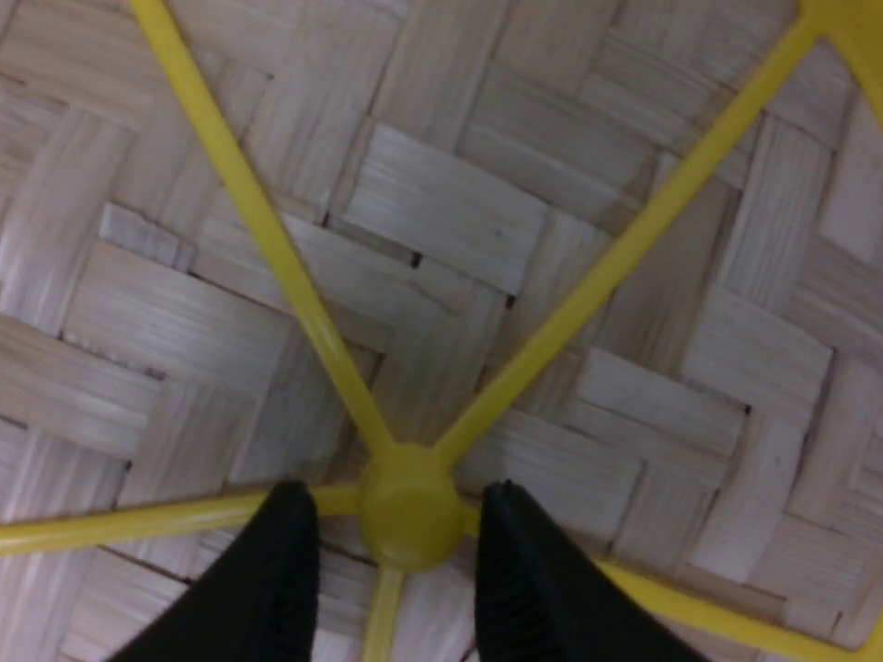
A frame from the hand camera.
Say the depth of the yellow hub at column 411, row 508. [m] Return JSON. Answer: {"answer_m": 0.11}
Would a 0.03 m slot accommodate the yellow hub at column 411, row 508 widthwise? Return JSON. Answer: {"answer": true}
